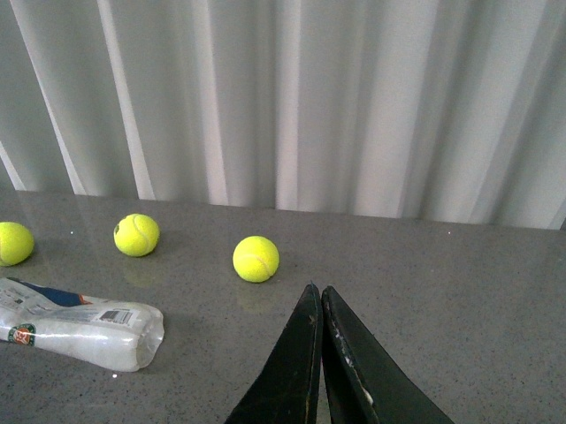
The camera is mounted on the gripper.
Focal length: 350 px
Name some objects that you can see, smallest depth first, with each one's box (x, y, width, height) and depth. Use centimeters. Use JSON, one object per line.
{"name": "white plastic bottle", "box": [0, 278, 164, 94], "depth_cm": 34.3}
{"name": "yellow tennis ball", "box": [233, 236, 46, 47], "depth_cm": 49.1}
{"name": "yellow tennis ball", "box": [0, 222, 34, 45], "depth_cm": 53.1}
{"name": "yellow tennis ball", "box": [114, 214, 46, 43], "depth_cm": 53.9}

